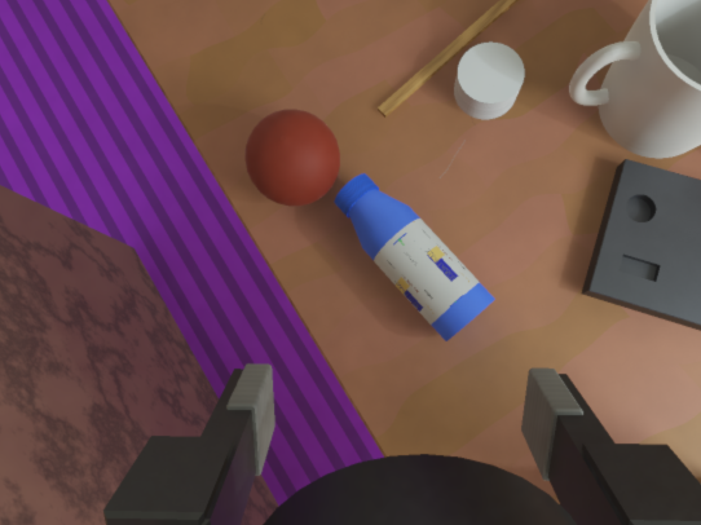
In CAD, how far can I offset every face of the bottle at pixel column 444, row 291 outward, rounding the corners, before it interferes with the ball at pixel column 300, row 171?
~0.8 centimetres
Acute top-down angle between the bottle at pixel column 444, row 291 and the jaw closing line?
~48°
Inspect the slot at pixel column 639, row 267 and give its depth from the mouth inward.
~0.5 centimetres
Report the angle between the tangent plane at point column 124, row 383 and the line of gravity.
~0°
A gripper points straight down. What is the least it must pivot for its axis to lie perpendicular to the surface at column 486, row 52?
~0°
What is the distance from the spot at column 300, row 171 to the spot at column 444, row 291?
~11.9 centimetres
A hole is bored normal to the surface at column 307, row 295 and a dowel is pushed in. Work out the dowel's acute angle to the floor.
~90°
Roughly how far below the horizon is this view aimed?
~77°
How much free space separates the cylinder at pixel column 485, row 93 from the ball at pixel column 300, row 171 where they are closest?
~9.7 centimetres
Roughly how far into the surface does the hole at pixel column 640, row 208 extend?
~0.8 centimetres
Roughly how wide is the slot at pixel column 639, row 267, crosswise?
~1.2 centimetres
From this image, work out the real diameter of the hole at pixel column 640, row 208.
~2.0 centimetres
